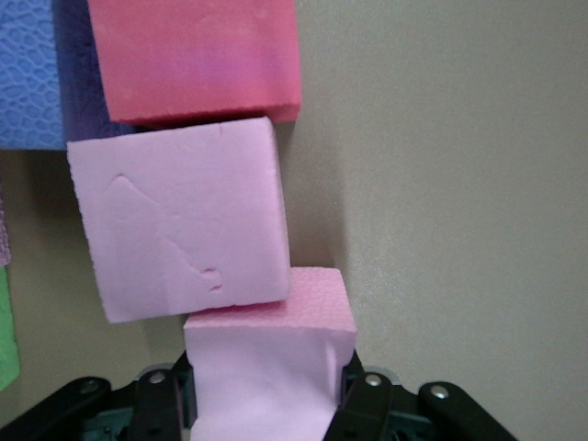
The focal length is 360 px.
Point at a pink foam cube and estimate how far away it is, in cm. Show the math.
Location: (268, 362)
Opposite edges: (187, 354), (352, 354)
Apparent span = 352 − 187 = 165 px
Real span ≈ 5.7 cm
Depth = focal length × real span / apparent span = 360 × 5.7 / 165 = 12.4 cm
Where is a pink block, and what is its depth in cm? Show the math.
Location: (182, 204)
Opposite edges: (86, 233), (283, 207)
Apparent span = √((283 − 86)² + (233 − 207)²) = 199 px
Real span ≈ 6.3 cm
Depth = focal length × real span / apparent span = 360 × 6.3 / 199 = 11.4 cm
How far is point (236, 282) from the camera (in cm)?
11.7
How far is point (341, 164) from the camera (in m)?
0.17
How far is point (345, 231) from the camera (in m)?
0.18
